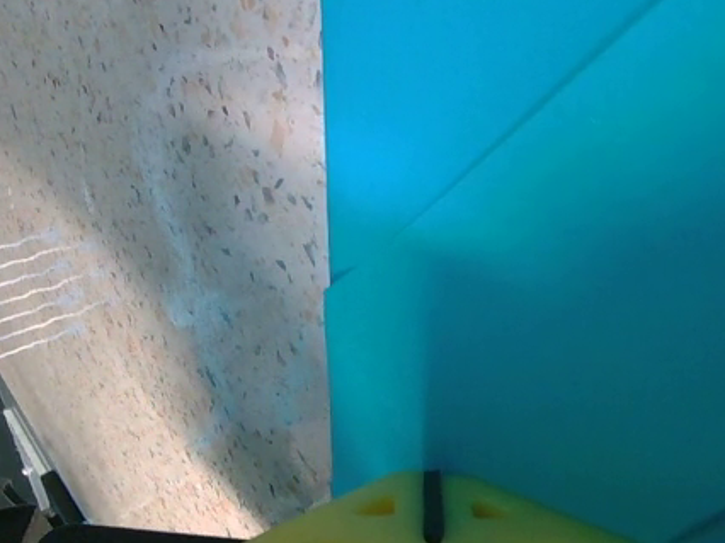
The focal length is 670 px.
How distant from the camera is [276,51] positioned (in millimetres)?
92

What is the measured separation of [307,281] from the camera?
0.11 metres

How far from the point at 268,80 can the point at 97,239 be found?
0.408 feet

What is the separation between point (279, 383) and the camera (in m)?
0.13

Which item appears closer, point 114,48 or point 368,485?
point 368,485

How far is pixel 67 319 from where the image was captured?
28.3 cm

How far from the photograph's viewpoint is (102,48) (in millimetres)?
146

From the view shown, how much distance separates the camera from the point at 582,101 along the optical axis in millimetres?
58

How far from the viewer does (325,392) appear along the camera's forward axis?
114 millimetres

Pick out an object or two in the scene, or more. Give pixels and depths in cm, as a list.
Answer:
- folded layers [650,186]: 5.6 cm

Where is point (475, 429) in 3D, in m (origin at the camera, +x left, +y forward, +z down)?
(-0.014, 0.084, 0.020)

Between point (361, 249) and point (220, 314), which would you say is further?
point (220, 314)

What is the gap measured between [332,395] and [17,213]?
23.8cm

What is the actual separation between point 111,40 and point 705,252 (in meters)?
0.13

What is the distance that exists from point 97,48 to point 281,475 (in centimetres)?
10.0

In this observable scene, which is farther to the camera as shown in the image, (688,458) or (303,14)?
(303,14)

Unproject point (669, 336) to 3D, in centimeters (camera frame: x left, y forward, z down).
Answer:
(-2.8, 5.9, 0.6)

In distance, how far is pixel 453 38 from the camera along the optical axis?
2.64 inches
